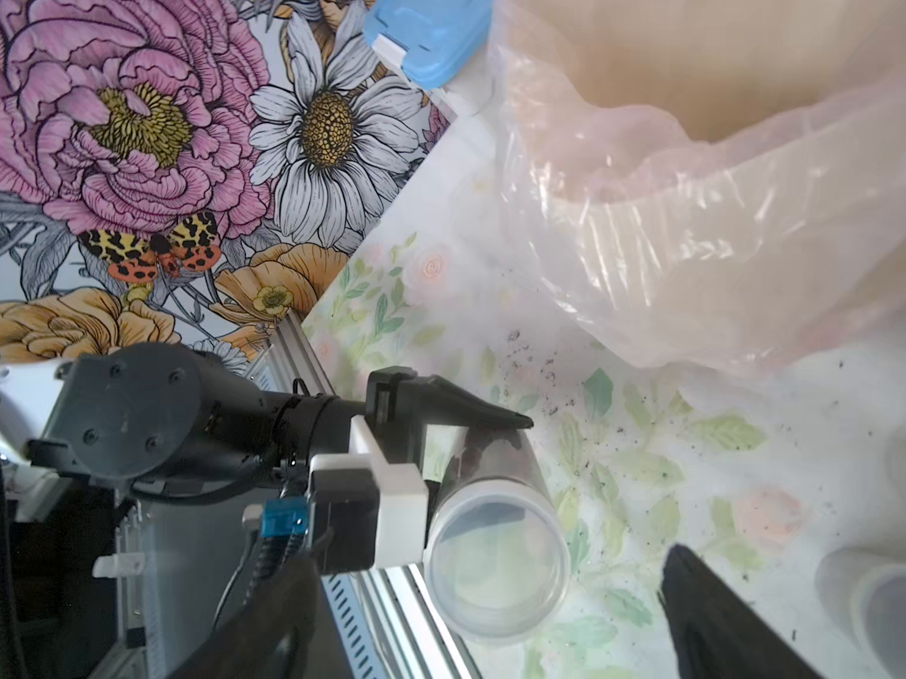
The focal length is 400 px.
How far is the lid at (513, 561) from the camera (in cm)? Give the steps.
True span ~ 5.5 cm
Opposite edges: (424, 561), (568, 561)
Span in the image = 568 - 424 = 144 px
Depth = focal length * true span / span in the image = 400 * 5.5 / 144 = 15.3 cm
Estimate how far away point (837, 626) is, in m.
0.266
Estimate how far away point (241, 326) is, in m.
0.691
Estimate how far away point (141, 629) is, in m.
0.632
